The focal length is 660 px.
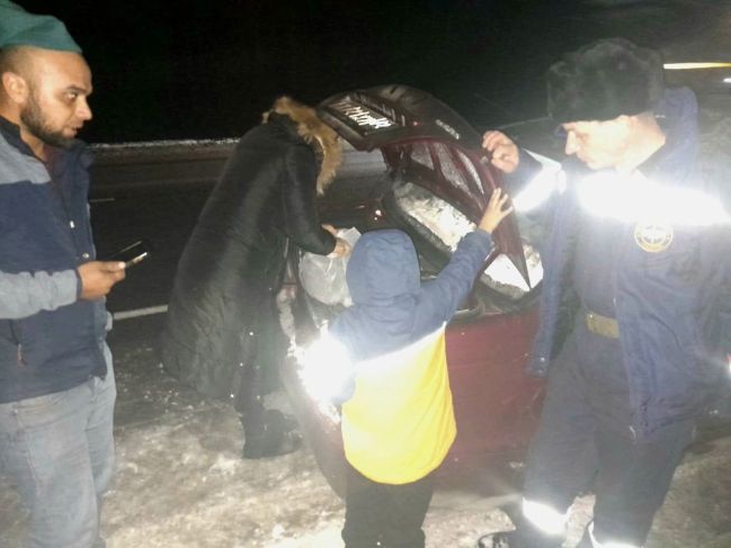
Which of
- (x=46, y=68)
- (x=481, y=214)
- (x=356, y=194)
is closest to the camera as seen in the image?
(x=46, y=68)

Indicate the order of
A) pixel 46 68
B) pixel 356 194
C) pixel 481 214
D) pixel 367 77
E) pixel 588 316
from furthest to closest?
pixel 367 77, pixel 356 194, pixel 481 214, pixel 588 316, pixel 46 68

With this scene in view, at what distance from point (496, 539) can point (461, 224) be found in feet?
5.26

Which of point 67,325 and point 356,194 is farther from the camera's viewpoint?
point 356,194

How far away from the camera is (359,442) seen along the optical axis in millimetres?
2633

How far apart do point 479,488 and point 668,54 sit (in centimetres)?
1559

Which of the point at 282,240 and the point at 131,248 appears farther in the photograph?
the point at 282,240

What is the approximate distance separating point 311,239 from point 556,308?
3.98ft

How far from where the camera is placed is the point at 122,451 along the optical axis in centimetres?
398

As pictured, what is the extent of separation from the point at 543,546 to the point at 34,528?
2099mm

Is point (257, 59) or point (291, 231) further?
point (257, 59)

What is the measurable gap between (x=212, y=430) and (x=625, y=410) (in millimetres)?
2590

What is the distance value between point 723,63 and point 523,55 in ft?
32.9

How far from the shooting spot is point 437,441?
8.77 feet

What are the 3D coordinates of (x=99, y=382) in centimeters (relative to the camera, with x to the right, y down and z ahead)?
(-105, 43, 261)

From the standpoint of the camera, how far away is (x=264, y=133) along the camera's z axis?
3316 mm

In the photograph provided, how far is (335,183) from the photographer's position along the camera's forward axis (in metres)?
8.09

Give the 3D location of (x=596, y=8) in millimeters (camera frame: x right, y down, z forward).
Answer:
(7847, -9034, 22569)

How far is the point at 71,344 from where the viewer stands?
233 cm

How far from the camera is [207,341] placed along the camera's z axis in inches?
129

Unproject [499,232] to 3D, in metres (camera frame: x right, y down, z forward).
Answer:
(0.59, -0.18, 2.93)

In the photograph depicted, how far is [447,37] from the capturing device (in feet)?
59.5

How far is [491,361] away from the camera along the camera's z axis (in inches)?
122
